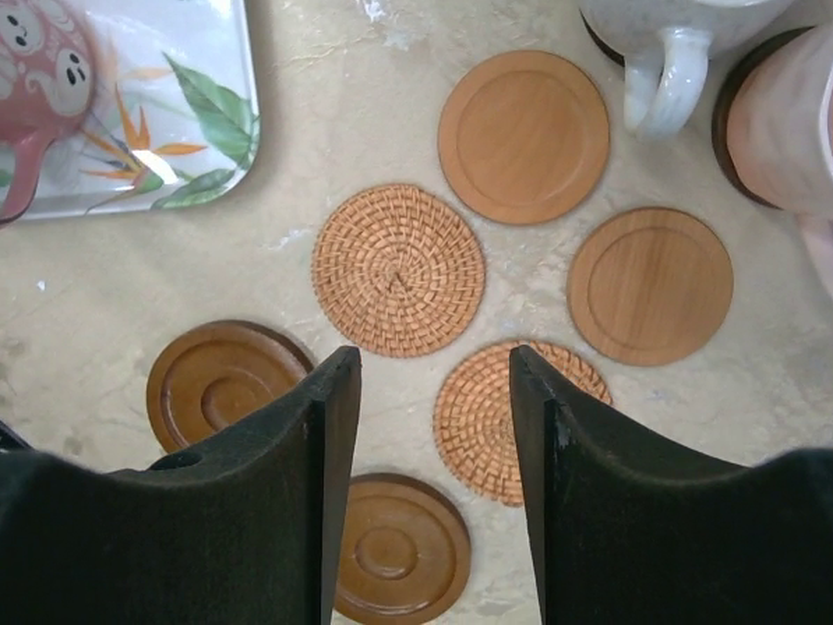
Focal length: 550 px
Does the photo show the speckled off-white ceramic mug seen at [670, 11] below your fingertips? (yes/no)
No.
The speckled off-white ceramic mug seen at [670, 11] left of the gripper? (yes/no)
No.
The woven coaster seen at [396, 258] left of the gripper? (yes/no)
Yes.
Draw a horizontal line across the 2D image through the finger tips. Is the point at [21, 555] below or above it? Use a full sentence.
In the 2D image, the point at [21, 555] is below the finger tips.
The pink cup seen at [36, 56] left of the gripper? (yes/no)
Yes.
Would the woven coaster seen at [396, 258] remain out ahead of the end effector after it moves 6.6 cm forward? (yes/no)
Yes.
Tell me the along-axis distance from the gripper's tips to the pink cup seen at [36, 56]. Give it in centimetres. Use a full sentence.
To be level with the pink cup seen at [36, 56], the gripper must still advance 16.2 cm.
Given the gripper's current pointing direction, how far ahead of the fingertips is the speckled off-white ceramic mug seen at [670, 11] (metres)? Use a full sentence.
In the gripper's forward direction, the gap from the tips to the speckled off-white ceramic mug seen at [670, 11] measures 0.127 m.
